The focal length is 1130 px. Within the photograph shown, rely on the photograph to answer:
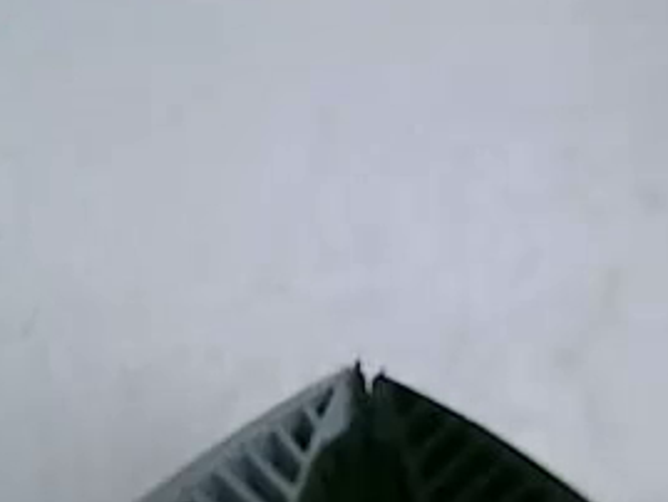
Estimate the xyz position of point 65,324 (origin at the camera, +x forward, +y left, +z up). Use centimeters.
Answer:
(25.8, 6.0, -1.6)

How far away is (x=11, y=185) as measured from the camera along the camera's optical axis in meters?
0.286

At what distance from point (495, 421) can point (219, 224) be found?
8.2 centimetres

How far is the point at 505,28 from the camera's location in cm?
27.6

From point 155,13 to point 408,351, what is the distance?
13.2 centimetres

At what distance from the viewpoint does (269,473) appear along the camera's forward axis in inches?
4.37

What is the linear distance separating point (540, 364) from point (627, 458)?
25mm

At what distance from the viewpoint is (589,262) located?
0.769ft

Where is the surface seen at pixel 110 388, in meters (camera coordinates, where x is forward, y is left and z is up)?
(0.247, 0.047, -0.029)

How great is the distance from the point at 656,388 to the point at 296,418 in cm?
11.6

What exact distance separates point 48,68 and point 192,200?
6.9 centimetres

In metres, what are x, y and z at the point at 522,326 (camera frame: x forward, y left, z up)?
(0.230, -0.039, -0.016)

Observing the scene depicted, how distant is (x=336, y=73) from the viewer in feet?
0.923

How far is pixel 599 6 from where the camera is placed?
27.3 cm

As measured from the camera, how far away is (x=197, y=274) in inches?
10.12

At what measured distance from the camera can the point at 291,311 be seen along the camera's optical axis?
0.246 meters

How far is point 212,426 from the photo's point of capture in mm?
236

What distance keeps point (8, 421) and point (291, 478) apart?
15.1 centimetres
